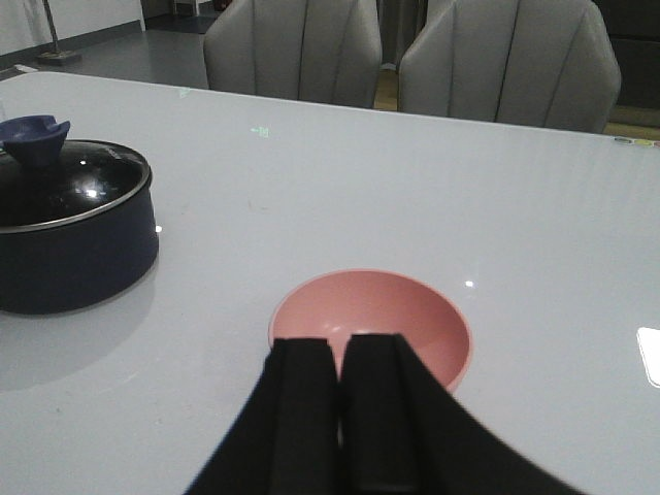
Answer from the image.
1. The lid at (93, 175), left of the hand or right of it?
left
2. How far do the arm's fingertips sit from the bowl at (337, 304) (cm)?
around 28.0 cm
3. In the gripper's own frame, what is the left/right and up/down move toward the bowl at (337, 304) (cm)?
0.3 cm right; 11.8 cm down
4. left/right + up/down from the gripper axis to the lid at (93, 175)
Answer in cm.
20.7 cm left; 3.6 cm down
